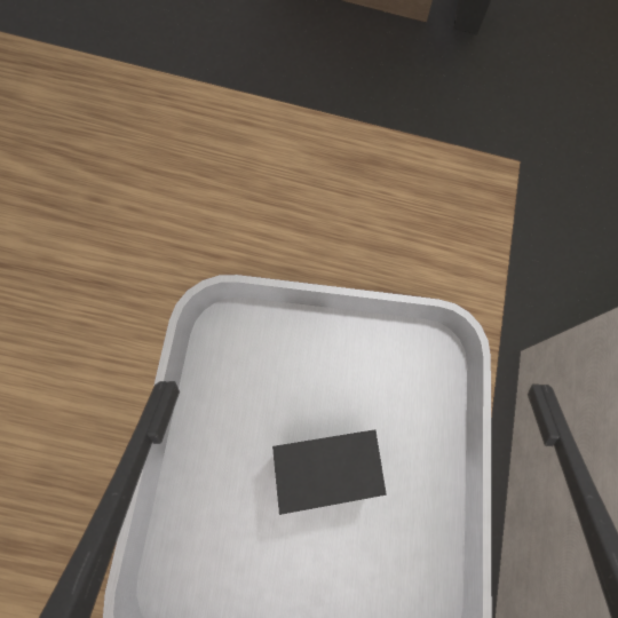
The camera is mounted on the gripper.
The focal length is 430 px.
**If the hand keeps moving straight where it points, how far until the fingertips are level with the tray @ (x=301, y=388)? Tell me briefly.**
168 mm in the pointing direction.

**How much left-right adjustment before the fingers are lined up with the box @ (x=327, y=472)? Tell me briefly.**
Should be 20 mm to the left.

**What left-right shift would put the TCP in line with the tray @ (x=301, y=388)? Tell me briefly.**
My estimate is 52 mm to the left.

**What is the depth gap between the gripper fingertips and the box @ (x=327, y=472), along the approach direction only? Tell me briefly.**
Approx. 66 mm.

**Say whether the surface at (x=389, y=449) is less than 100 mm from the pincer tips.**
Nope

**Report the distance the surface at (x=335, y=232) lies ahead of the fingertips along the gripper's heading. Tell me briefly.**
About 316 mm along the axis.

